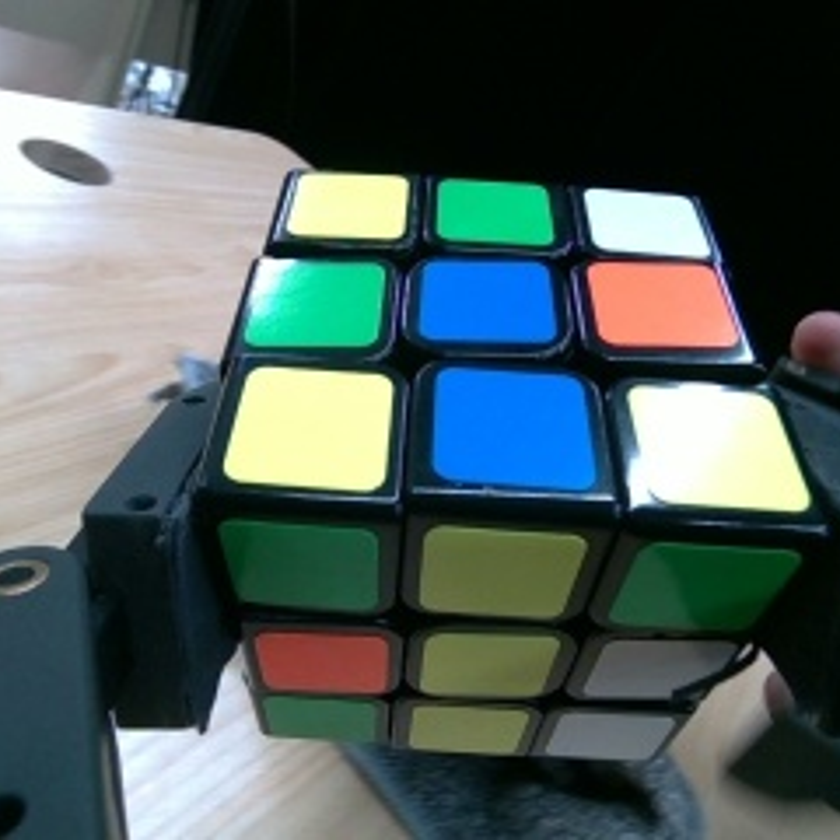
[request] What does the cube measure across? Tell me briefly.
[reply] Roughly 2.3 inches.
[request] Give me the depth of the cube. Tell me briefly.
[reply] Roughly 2.9 inches.
